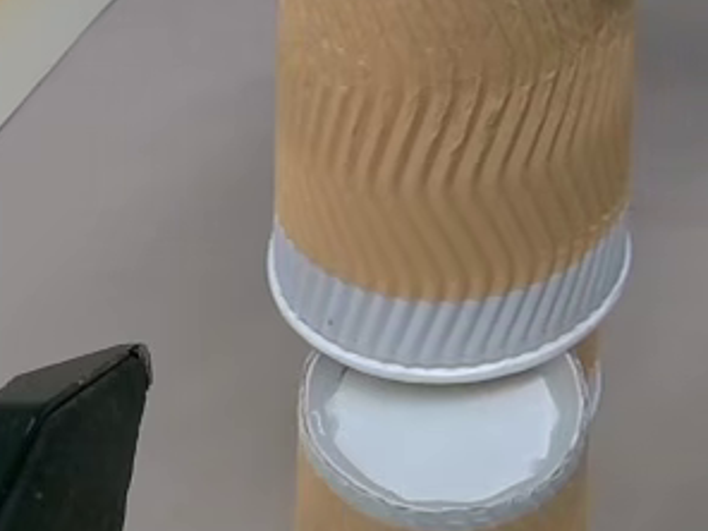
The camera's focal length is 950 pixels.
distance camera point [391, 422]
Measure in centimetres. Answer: 16
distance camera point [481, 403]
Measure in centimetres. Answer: 16
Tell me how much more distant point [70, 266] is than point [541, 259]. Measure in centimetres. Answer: 18
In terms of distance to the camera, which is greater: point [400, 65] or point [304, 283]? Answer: point [304, 283]
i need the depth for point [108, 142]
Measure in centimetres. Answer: 37
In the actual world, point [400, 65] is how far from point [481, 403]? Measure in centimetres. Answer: 6
